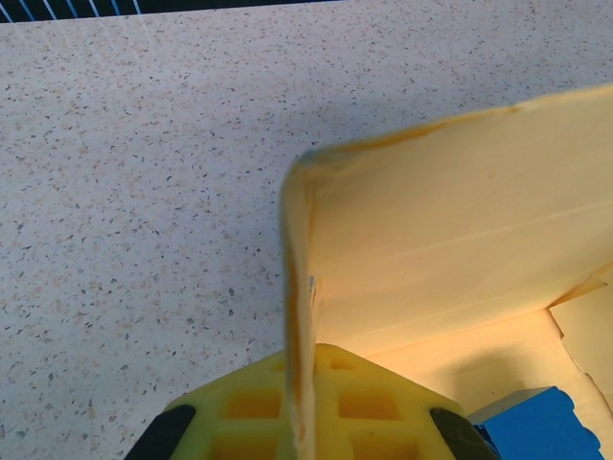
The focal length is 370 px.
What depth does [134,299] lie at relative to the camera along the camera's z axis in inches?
8.22

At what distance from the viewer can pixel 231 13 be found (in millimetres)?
333

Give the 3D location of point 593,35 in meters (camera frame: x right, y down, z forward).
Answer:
(0.263, -0.177, 0.339)

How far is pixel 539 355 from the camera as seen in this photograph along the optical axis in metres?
0.20

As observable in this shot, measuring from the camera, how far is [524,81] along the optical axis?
12.06 inches

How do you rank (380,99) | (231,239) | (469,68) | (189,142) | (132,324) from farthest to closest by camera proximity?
(469,68), (380,99), (189,142), (231,239), (132,324)

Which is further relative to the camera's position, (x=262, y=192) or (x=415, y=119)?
(x=415, y=119)

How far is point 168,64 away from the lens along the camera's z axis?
29.9cm

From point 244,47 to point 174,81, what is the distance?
67 millimetres

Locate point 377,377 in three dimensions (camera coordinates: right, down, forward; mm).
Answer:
(14, 29, 74)

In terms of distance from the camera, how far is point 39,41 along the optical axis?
1.003 feet

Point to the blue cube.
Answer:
(532, 426)

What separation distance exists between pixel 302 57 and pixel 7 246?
0.819ft

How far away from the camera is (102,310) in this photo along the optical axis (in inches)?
8.07

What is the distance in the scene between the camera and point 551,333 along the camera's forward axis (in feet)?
0.66

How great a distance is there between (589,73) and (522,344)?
259 millimetres

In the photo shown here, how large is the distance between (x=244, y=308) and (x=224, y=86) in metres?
0.18

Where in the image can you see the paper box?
[450,220]

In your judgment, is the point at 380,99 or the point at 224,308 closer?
the point at 224,308
